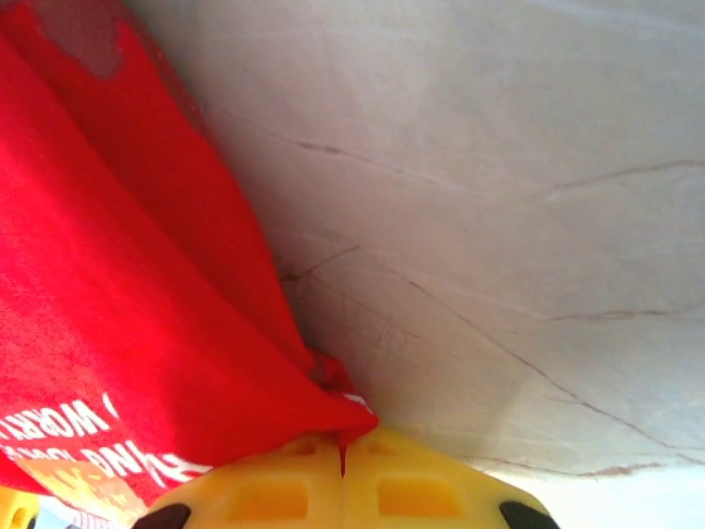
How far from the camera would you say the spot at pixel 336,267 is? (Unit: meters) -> 0.066 meters
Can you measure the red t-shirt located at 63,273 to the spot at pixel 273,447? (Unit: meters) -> 0.039 meters
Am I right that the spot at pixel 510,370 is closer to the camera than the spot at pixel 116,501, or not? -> Yes
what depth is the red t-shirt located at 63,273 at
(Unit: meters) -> 0.064 meters
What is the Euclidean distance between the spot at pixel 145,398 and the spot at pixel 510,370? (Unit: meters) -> 0.054 meters
